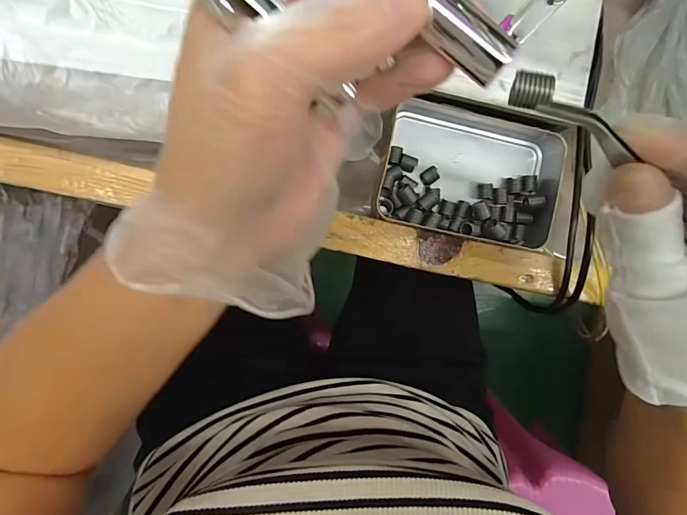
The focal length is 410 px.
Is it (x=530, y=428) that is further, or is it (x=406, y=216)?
(x=530, y=428)

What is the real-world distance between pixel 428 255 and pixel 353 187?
77 millimetres

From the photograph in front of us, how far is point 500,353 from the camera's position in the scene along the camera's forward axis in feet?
3.160

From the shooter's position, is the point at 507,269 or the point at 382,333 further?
the point at 382,333

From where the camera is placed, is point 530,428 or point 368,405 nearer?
point 368,405

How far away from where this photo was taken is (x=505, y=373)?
95.5cm

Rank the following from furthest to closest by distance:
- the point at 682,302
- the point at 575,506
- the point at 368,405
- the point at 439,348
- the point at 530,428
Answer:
the point at 530,428 → the point at 575,506 → the point at 439,348 → the point at 368,405 → the point at 682,302

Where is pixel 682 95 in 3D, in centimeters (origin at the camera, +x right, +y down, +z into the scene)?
(27.8, -13.2, 30.7)

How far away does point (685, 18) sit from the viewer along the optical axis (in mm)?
296

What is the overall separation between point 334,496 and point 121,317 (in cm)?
15.7

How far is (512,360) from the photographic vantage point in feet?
3.107

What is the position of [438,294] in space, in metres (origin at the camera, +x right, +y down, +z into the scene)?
(0.113, 0.042, 0.468)

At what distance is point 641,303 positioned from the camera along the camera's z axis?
147 millimetres

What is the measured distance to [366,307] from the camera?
48.3 cm

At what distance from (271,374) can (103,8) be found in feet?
1.194

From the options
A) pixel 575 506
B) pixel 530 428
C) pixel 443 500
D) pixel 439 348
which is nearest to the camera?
pixel 443 500

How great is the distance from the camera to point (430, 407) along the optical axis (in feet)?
1.252

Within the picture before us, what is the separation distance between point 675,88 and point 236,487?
0.433 m

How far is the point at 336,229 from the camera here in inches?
11.48

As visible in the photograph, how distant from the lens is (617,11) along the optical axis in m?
0.315

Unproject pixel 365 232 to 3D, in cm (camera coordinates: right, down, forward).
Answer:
(1.7, -1.9, 29.3)

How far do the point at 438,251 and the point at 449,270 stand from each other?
0.64 inches

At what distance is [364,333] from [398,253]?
0.675ft
